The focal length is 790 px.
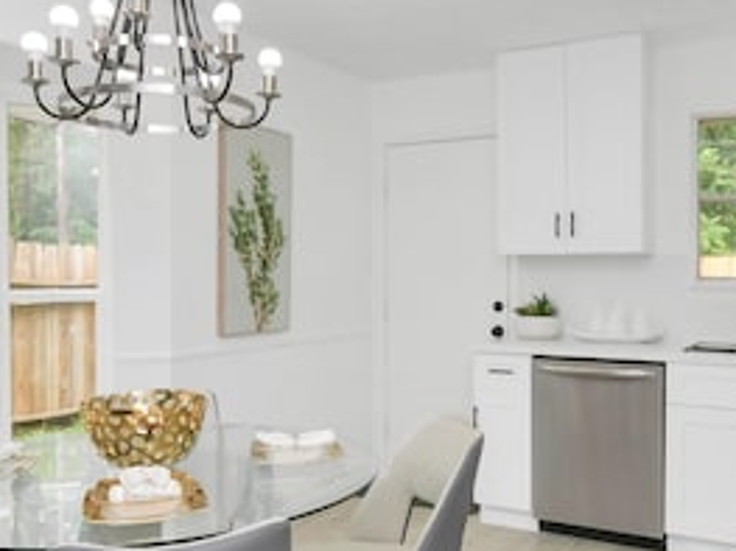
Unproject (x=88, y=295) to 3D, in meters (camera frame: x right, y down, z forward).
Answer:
(-1.25, 0.09, 3.65)

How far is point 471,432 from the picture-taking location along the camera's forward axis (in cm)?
235

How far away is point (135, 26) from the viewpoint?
1975mm

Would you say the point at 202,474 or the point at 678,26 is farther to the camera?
the point at 678,26

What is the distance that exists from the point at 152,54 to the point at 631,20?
2.21m

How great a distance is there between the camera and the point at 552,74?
4.08 metres

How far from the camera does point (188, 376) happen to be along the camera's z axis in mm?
3667

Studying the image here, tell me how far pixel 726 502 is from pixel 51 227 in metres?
3.25

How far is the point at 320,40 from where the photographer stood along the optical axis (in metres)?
4.13

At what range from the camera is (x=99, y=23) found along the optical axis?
188 centimetres

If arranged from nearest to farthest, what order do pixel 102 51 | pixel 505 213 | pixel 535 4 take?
pixel 102 51, pixel 535 4, pixel 505 213

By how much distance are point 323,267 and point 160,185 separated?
131 centimetres

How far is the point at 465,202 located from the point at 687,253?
1328 millimetres

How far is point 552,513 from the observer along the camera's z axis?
388 cm

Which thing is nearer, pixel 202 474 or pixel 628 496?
pixel 202 474

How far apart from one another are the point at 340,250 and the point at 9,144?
6.37 ft

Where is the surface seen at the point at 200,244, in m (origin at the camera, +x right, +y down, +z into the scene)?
(-0.77, -0.15, 3.74)

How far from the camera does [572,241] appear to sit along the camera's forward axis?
4.05 metres

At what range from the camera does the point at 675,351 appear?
12.3 feet

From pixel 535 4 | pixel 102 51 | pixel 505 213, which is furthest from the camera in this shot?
pixel 505 213

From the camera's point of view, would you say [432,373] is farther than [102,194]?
Yes

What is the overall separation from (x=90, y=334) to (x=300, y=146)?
1.54 meters

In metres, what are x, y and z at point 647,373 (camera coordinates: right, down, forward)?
(1.32, 0.46, 3.61)
